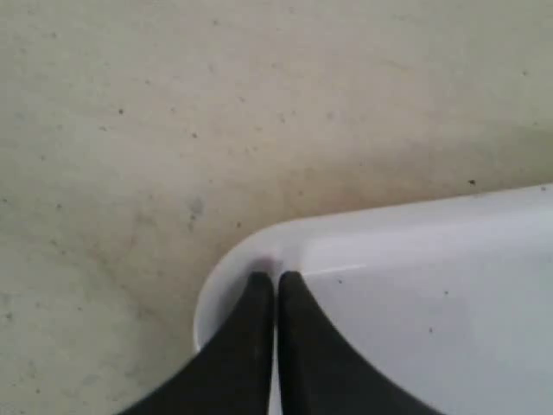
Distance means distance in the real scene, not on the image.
The distance of the point at column 508, row 293 from the point at column 92, row 328 is about 12.6 centimetres.
From the viewpoint of this photo, the point at column 101, row 255 is 13.4 centimetres away.
The distance from the camera to the point at column 391, row 147 is 13.0 centimetres.
The point at column 232, row 379 is at a depth of 6.9 centimetres.
The 3D distance between the point at column 232, row 379 and the point at column 520, row 47 comes to 12.3 centimetres.
The point at column 520, row 47 is at a depth of 12.8 centimetres.
